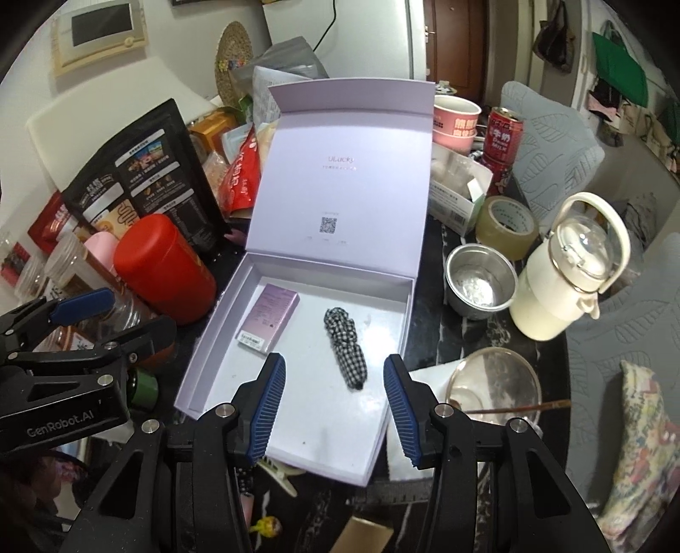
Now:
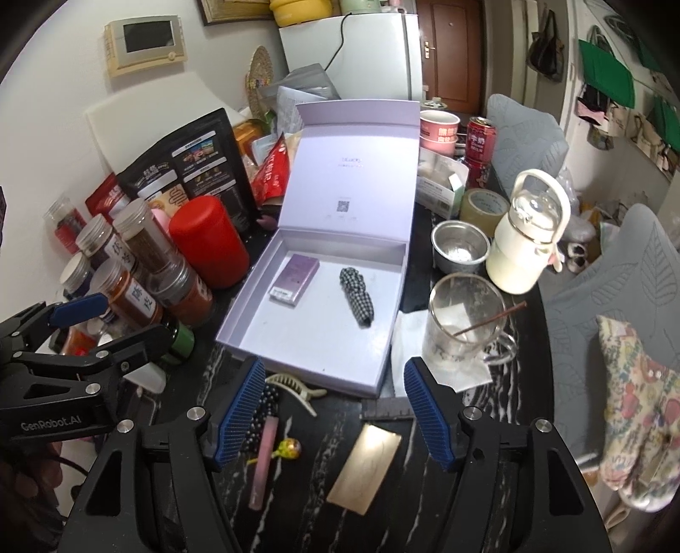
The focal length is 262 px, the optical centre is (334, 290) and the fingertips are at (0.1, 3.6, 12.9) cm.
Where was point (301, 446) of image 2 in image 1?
[282, 526]
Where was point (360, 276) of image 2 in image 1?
[350, 322]
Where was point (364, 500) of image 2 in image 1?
out of view
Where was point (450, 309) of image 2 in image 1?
[463, 366]
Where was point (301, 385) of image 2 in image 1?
[276, 464]
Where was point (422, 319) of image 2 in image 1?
[428, 380]
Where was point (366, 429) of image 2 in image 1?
[352, 521]
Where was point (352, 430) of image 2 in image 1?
[337, 513]
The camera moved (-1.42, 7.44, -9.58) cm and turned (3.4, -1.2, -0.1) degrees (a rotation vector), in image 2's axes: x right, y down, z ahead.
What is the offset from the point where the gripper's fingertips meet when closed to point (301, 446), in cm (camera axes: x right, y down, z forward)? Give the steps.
Match in image 1: (282, 526)
Lens distortion: too large to triangulate
Estimated depth ≈ 28.2 cm
Right of the camera ≈ -4.0 cm
Down from the camera ≈ 19.3 cm
Offset = (right, down, depth) − fingertips = (-4.0, 19.3, 28.2) − (0.1, 3.6, 12.9) = (-4.1, 15.7, 15.3) cm
Is that point where the fingertips would close? no
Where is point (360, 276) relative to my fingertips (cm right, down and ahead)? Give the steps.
Match in image 1: (350, 322)
Lens distortion: small
Without the rotation = (350, 322) rotated by (-3.4, 1.2, 0.1) degrees = (356, 338)
Disparity in y = 338 − 276 = 62 px
Pixels from centre = 338 − 290 = 48 px
Depth = (focal length × move down − pixels from centre × move ahead) / disparity = (262 × 7.44 − 48 × (-9.58)) / 62 = (1949.28 − (-459.84)) / 62 = 2409.12 / 62 = 38.9 cm
Right of the camera = (x − centre x) × depth / focal length = (360 − 334) × 38.9 / 262 = 3.9 cm
Down from the camera = (y − centre y) × depth / focal length = (276 − 290) × 38.9 / 262 = -2.1 cm
Offset = (right, down, depth) − fingertips = (3.9, -2.1, 38.9) − (0.1, 3.6, 12.9) = (3.8, -5.7, 26.0) cm
Is that point where the fingertips would close? no
